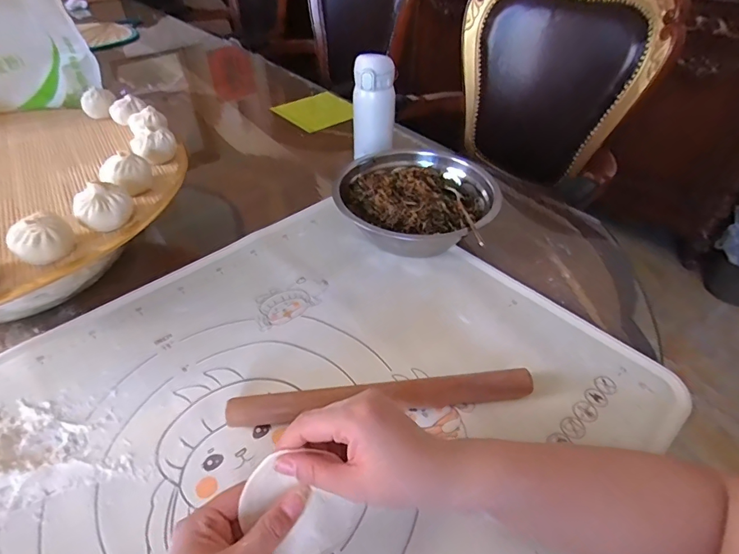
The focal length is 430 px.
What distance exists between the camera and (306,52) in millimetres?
1609

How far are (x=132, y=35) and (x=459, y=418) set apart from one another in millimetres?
1390

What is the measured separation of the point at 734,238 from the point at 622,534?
1678 millimetres

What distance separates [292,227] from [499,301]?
0.956 ft

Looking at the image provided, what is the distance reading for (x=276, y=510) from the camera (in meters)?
0.275

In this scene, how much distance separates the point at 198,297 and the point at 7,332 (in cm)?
19.6

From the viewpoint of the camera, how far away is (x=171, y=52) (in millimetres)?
2439

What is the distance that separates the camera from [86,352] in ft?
1.456

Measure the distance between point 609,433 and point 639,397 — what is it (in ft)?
0.197

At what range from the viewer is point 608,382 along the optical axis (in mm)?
420

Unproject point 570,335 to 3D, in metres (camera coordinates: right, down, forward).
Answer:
(0.215, 0.062, 0.464)

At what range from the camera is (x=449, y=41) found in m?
1.553

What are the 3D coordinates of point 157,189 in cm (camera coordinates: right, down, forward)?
(-21.7, -8.9, 44.4)

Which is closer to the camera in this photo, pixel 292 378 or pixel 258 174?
pixel 292 378

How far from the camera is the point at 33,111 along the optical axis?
584 millimetres

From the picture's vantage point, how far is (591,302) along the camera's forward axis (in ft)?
1.644

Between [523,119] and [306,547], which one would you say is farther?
[523,119]

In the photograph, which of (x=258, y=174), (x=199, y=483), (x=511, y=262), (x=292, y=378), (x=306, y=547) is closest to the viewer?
(x=306, y=547)

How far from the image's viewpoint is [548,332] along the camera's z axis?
46.4 cm

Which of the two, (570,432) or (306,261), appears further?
(306,261)

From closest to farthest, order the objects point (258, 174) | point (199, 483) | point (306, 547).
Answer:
point (306, 547), point (199, 483), point (258, 174)

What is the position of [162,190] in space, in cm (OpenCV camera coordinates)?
(-21.3, -8.8, 44.5)

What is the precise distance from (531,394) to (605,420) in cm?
6.5
